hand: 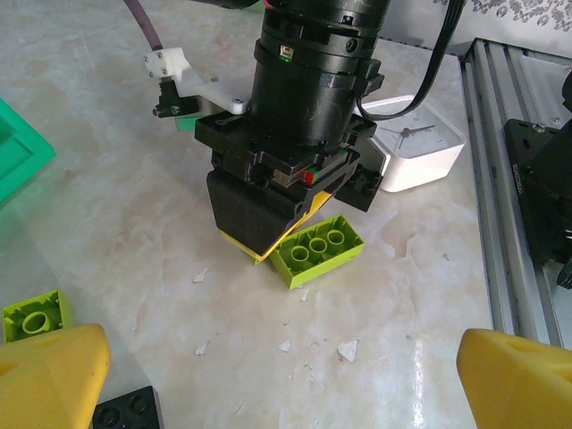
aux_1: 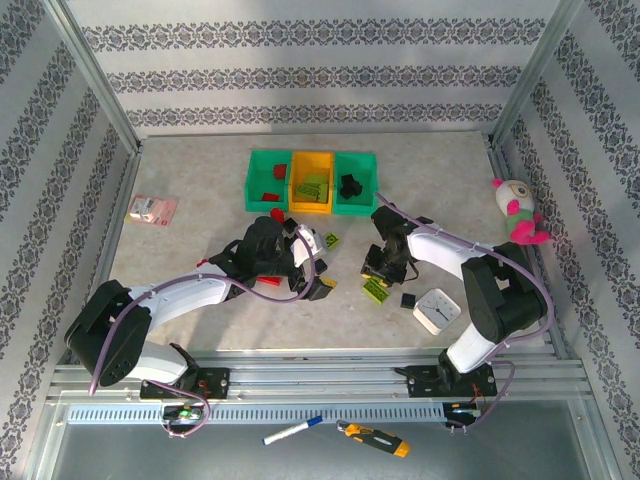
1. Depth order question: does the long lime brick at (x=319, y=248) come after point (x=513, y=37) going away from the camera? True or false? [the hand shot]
False
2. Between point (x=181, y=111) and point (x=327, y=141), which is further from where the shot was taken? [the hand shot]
point (x=181, y=111)
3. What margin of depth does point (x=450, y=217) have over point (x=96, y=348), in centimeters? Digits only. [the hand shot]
22.6
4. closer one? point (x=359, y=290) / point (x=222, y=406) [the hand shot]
point (x=222, y=406)
